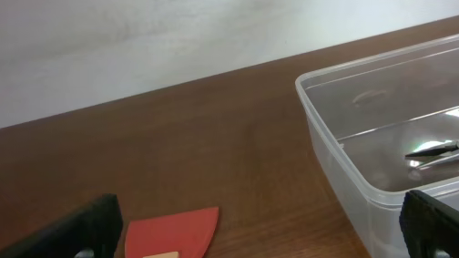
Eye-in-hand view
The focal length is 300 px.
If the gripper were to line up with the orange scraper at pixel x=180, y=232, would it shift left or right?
Going by the photo, left.
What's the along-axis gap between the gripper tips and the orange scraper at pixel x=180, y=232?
133 mm in the pointing direction.
